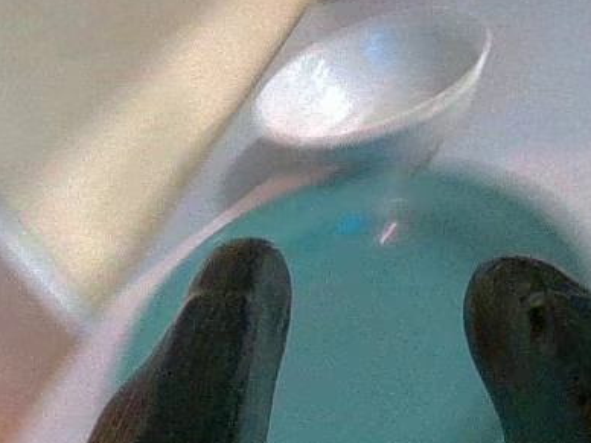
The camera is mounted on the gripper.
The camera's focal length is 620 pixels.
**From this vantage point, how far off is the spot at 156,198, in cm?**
Somewhere near 49.3 centimeters.

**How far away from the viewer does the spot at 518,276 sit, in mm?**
It's 85 millimeters away.

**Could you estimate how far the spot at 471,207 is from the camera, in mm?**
Its depth is about 313 millimeters.

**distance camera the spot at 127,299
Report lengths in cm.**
Maybe 40.1 centimeters.

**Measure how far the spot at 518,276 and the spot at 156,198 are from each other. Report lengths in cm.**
It comes to 43.2 centimeters.

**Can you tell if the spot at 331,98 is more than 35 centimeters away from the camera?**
yes

